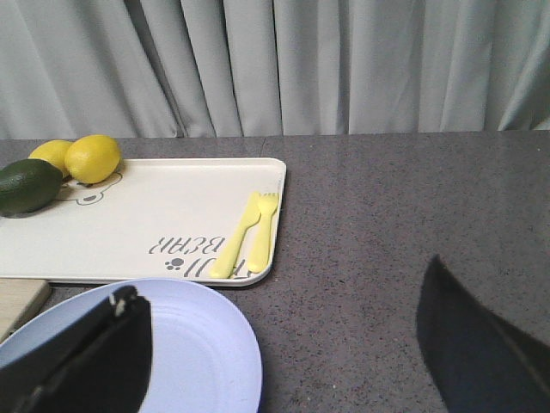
Prompt: The tray @ <159, 219>, left or right of the fingertips, and how much?
Response: Left 14.9 cm.

Prompt: Which is in closer range of the fingertips, the wooden cutting board @ <23, 297> or the plate @ <207, 360>?
Response: The plate.

Prompt: How far is the tray @ <159, 219> beyond where the jaws currently end, along the gripper axis?
Response: Around 39.4 cm.

